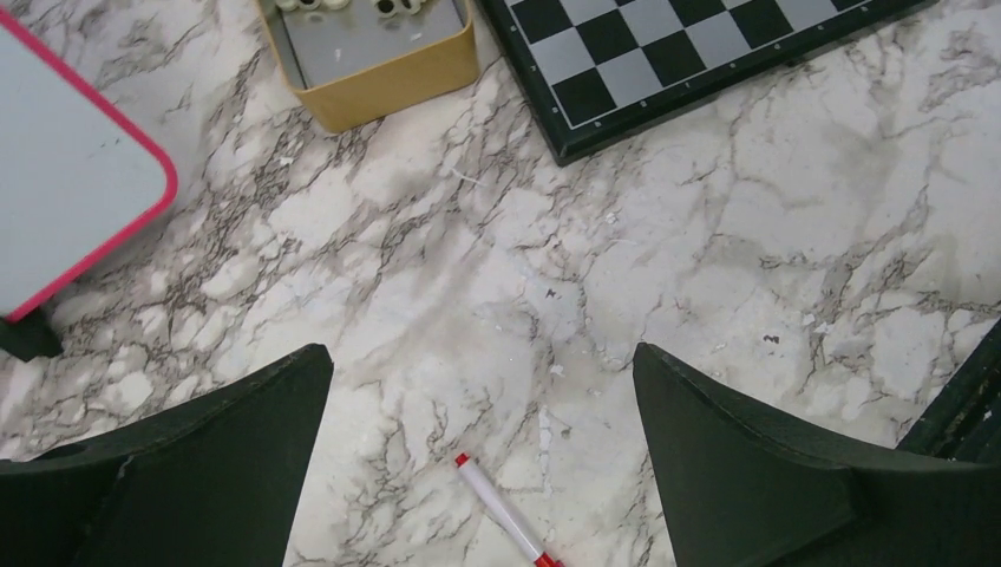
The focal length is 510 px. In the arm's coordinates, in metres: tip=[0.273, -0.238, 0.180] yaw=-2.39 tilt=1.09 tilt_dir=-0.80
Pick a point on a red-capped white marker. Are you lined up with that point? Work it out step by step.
Red-capped white marker: at (509, 519)
Where the gripper would land, going straight down: (499, 379)
Gap right in the image ≈ 0.006 m
Gap up in the image ≈ -0.078 m
Image right, in the arm's axes = (cos(yaw), sin(yaw)) = (cos(-2.39), sin(-2.39)) = (-0.731, -0.683)
Image up, in the arm's axes = (-sin(yaw), cos(yaw)) = (0.683, -0.731)
Move = gap right × image right + gap up × image up = 0.006 × (-0.731, -0.683) + (-0.078) × (0.683, -0.731) = (-0.058, 0.053) m
New position = tip + move = (0.273, -0.238) + (-0.058, 0.053) = (0.215, -0.185) m
Distance to move = √((-0.058)² + 0.053²) = 0.079 m
Lined up (within 0.02 m)? 0.079 ≥ 0.02, so no
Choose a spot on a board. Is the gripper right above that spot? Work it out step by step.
Board: at (620, 62)
Where the gripper would land, going straight down: (499, 379)
Gap right in the image ≈ 0.078 m
Gap up in the image ≈ 0.198 m
Image right, in the arm's axes = (cos(yaw), sin(yaw)) = (cos(-2.39), sin(-2.39)) = (-0.731, -0.683)
Image up, in the arm's axes = (-sin(yaw), cos(yaw)) = (0.683, -0.731)
Move = gap right × image right + gap up × image up = 0.078 × (-0.731, -0.683) + 0.198 × (0.683, -0.731) = (0.078, -0.198) m
New position = tip + move = (0.273, -0.238) + (0.078, -0.198) = (0.351, -0.436) m
Distance to move = √(0.078² + (-0.198)²) = 0.213 m
Lined up (within 0.02 m)? 0.213 ≥ 0.02, so no
